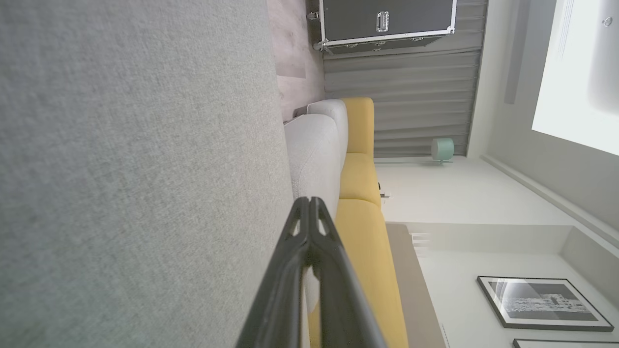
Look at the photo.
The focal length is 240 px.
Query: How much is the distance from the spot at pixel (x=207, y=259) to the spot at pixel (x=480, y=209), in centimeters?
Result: 247.3 cm
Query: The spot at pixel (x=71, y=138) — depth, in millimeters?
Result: 90 mm
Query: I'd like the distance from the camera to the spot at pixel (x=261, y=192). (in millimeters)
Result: 257 mm
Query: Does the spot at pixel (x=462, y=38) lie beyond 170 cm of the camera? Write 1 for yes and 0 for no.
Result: 1
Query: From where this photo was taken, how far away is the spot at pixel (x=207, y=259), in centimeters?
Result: 16.5 cm
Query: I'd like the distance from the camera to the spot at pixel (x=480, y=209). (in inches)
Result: 81.4 in
